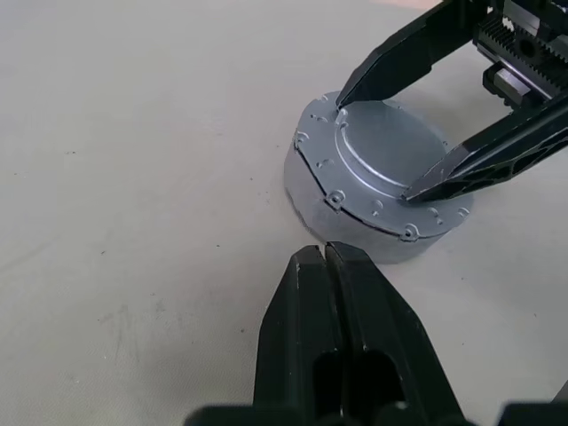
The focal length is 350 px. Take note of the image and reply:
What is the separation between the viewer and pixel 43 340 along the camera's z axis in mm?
122

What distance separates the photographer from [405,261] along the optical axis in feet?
0.54

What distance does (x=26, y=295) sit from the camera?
0.13 metres

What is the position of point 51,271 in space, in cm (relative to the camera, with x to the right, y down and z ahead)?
(-9.2, 2.2, 13.6)

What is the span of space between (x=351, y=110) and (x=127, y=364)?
14.5cm

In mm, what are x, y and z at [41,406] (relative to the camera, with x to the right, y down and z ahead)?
(-78, 61, 110)

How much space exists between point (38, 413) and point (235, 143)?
144 mm

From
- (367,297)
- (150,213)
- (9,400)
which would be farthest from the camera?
(150,213)

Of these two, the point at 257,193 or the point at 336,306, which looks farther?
the point at 257,193

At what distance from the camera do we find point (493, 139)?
120mm

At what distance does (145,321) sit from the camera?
0.13 metres

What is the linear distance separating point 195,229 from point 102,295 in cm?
4.6

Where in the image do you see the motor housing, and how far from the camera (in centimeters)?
(354, 232), 14.8 centimeters

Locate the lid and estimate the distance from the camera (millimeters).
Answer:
[382,154], 158 millimeters

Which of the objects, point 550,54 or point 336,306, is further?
point 550,54

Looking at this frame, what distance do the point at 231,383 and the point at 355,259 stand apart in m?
0.08

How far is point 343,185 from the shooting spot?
0.15m

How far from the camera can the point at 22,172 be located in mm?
161

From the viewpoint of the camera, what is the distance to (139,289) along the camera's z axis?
0.452 ft
